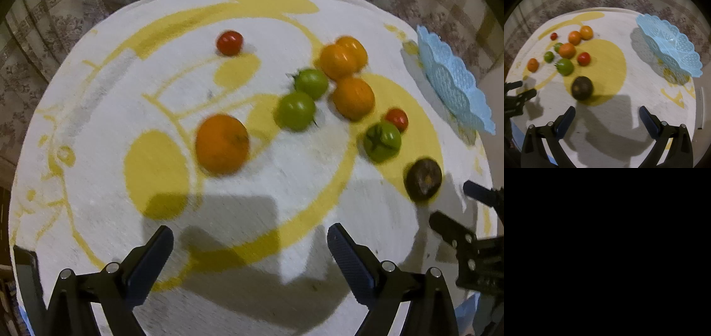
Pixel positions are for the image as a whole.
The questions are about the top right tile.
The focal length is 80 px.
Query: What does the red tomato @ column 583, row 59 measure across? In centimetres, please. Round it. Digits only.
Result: 3
